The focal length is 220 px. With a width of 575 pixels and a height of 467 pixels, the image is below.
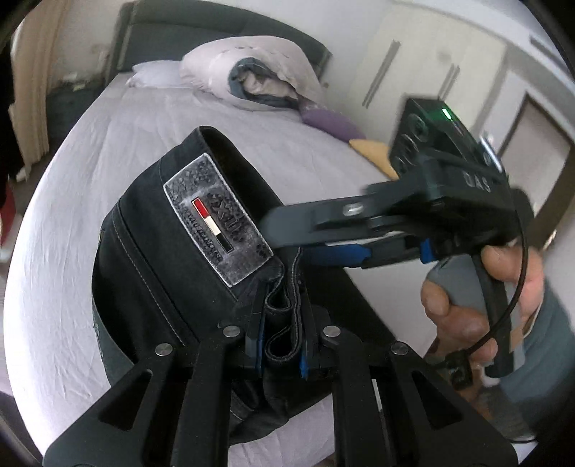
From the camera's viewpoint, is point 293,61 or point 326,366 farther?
point 293,61

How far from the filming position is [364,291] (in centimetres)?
39.4

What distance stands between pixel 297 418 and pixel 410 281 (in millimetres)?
422

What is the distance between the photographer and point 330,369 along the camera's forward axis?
0.209 feet

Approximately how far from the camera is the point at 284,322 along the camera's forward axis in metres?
0.09

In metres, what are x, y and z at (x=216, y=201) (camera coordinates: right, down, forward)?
(-0.045, -0.022, 0.137)

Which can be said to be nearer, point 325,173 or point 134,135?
point 134,135

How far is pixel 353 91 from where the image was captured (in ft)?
8.44

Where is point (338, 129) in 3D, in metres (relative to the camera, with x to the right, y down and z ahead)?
(0.282, -0.561, 1.064)

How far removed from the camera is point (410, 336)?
348mm

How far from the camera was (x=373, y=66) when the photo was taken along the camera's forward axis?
7.273 feet

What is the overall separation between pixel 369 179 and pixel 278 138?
0.41m

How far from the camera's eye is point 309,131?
3.399 ft

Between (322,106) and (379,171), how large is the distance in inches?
25.10

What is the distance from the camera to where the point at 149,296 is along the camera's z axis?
0.14 metres

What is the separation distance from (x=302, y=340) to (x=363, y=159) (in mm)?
1097

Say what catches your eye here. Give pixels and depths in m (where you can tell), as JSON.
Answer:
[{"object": "white pillow", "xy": [155, 73], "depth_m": 0.957}, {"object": "pants", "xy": [187, 251]}, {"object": "dark padded headboard", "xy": [201, 32]}, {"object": "rolled duvet", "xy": [251, 72], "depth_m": 0.785}, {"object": "bed", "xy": [107, 119]}]

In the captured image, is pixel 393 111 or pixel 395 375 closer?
pixel 395 375
